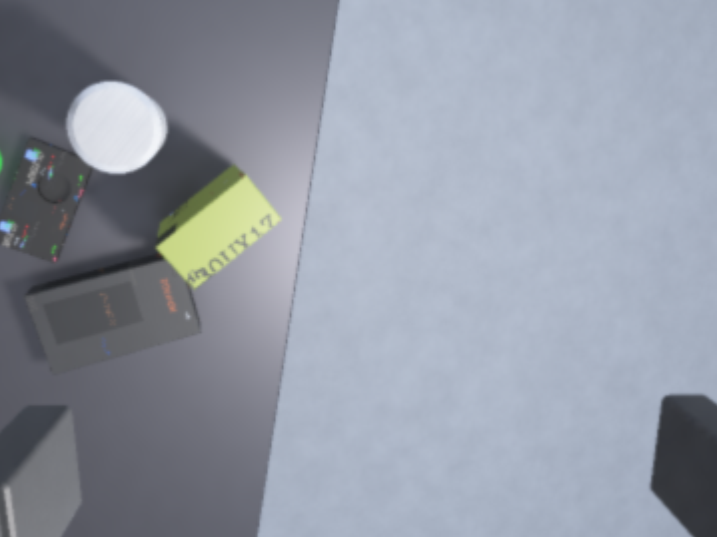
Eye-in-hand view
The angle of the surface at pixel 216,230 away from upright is 90°.
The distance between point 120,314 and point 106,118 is 18 centimeters.
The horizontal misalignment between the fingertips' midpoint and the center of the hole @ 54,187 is 13 centimeters.
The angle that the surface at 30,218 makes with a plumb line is 90°.
